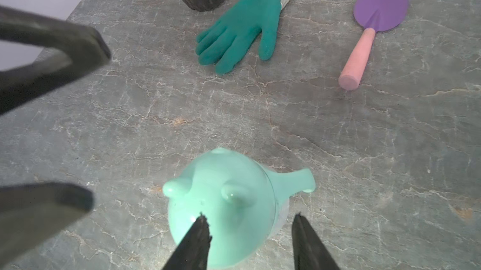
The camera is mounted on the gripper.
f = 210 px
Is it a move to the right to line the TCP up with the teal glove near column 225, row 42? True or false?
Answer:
false
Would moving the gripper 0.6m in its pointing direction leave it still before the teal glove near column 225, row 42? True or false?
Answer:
false
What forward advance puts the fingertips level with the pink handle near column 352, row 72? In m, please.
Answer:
0.203m
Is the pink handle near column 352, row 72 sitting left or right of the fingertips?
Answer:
right
